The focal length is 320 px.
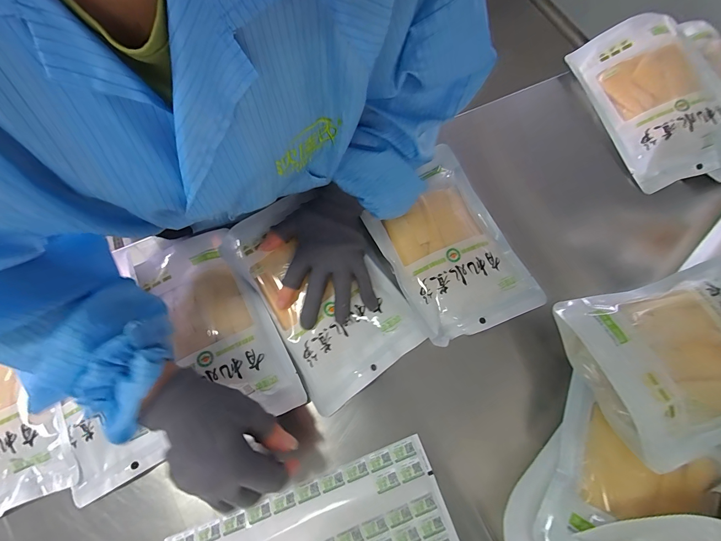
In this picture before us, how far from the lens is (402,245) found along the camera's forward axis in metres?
0.402

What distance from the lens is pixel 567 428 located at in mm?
318

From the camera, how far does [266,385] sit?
35.9 cm

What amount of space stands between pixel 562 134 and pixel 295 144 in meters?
0.551

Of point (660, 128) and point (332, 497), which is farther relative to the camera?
point (660, 128)

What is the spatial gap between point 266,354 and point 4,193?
25.6cm

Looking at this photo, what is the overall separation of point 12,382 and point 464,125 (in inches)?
39.42

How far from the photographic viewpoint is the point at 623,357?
0.983ft

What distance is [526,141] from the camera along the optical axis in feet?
2.275

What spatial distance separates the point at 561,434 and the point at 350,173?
348mm

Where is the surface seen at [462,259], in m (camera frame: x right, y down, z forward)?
(0.124, -0.013, 0.386)

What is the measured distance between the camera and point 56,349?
0.235 meters

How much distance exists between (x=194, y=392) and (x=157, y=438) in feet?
0.510

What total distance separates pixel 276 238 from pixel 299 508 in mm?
298

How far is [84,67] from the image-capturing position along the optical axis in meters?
0.153

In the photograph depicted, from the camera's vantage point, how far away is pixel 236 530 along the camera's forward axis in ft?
1.098

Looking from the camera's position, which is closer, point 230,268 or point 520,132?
point 230,268

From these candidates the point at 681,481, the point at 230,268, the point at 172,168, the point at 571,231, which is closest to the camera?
the point at 172,168

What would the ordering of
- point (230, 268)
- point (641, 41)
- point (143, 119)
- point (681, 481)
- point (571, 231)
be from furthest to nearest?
point (571, 231) > point (641, 41) > point (230, 268) > point (681, 481) > point (143, 119)

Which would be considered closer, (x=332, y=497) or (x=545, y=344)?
(x=332, y=497)

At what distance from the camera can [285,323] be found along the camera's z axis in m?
0.382

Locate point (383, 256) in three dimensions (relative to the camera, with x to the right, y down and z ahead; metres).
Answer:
(0.030, -0.018, 0.405)

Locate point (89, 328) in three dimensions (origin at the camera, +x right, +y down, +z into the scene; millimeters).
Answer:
(-217, 46, 252)
